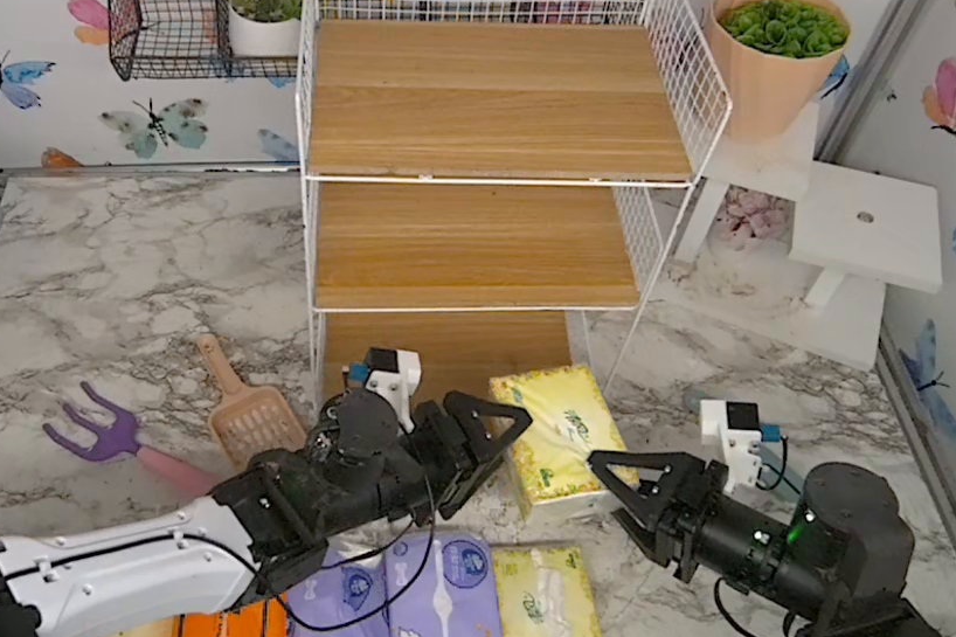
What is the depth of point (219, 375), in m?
1.01
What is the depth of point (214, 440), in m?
0.97
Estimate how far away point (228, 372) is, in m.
1.01
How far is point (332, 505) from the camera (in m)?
0.66
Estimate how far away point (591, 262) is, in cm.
81.2
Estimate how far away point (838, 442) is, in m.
0.98
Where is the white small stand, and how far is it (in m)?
(859, 235), 0.954 m
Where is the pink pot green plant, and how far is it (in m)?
(774, 50), 0.851 m
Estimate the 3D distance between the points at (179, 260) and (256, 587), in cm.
61.0
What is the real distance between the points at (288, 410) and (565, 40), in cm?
48.8
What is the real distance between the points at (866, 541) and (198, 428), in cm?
66.0
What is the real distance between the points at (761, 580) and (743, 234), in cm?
50.8
